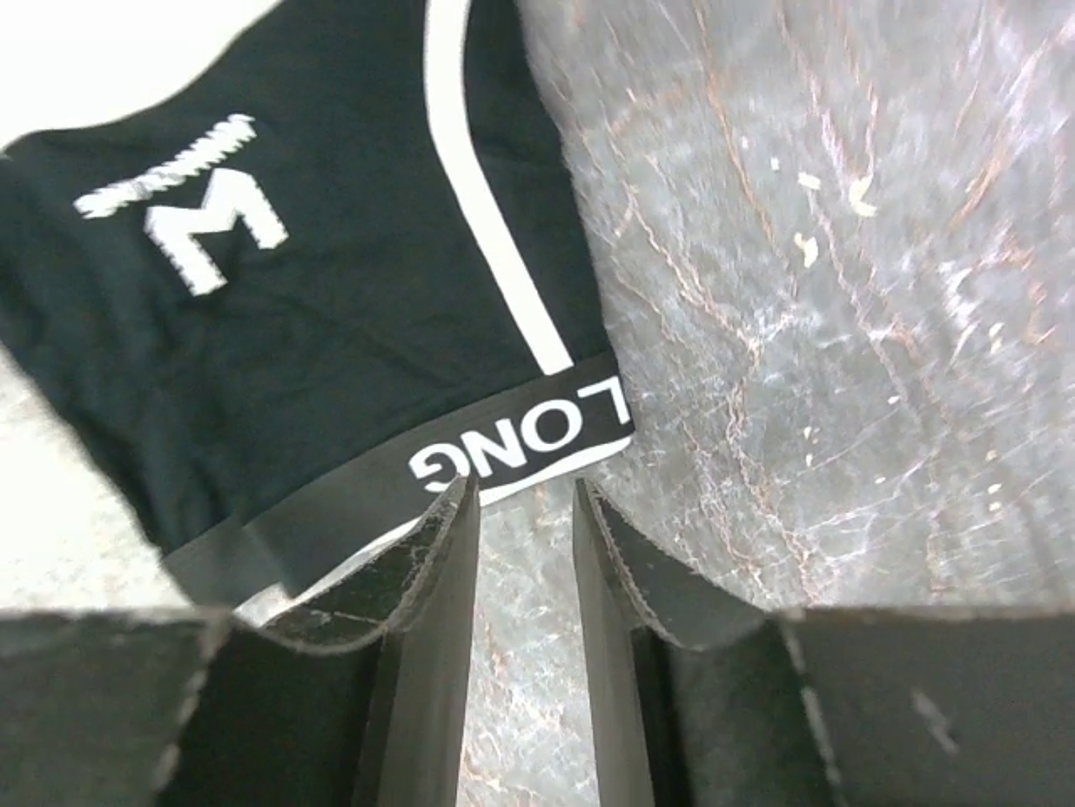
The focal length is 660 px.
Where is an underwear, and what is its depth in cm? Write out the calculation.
Pixel: (299, 298)
Opposite edges: (49, 402), (568, 174)
Size in pixels = √((568 - 49)² + (402 - 174)²) = 567 px
Real size ≈ 19.4 cm
Depth = focal length × real size / size in pixels = 660 × 19.4 / 567 = 22.6 cm
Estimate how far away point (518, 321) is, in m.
0.211
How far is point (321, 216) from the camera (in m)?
0.207
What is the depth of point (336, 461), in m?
0.224
